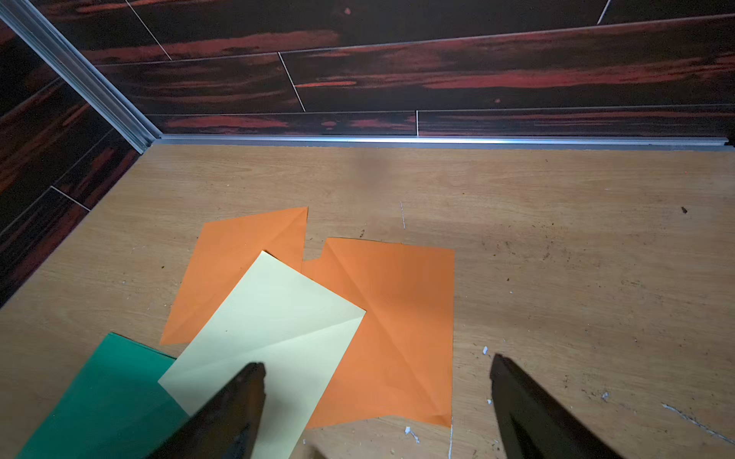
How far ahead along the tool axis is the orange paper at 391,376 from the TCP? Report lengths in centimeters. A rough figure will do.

~12 cm

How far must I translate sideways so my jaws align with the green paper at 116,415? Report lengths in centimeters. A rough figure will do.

31 cm to the left

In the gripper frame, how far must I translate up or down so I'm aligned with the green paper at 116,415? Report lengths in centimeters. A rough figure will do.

24 cm down

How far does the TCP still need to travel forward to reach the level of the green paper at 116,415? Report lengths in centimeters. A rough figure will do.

~12 cm

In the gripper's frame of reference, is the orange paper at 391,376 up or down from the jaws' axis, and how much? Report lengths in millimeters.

177 mm down

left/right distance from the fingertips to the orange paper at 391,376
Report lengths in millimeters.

20 mm to the right

